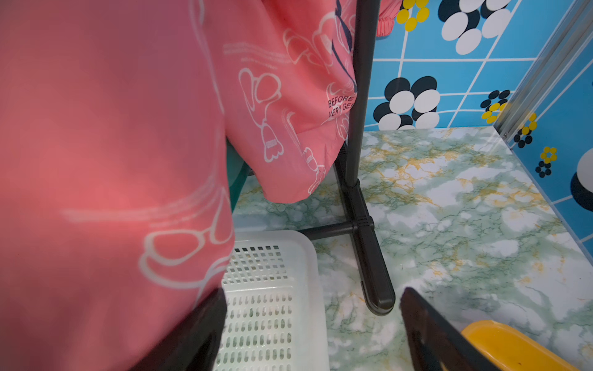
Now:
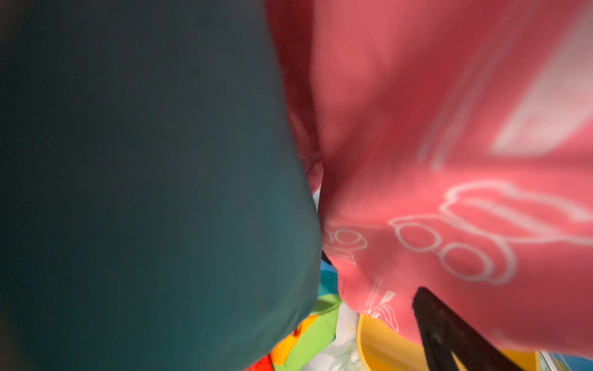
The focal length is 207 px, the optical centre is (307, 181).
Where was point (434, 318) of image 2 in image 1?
on the gripper
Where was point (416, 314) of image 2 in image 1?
on the gripper
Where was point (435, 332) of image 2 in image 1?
on the gripper
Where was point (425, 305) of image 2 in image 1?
on the gripper
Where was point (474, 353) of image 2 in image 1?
on the gripper
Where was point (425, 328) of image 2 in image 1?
on the gripper
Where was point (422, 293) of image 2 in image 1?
on the gripper
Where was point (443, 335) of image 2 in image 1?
on the gripper
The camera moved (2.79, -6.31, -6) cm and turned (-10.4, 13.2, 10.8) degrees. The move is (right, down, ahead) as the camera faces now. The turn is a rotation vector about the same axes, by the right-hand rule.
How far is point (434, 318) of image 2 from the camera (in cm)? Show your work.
Same point in image 1: it moves with the camera, so can't triangulate
Depth: about 7.6 cm
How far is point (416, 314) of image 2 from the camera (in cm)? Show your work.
Same point in image 1: it moves with the camera, so can't triangulate
Depth: about 8.9 cm
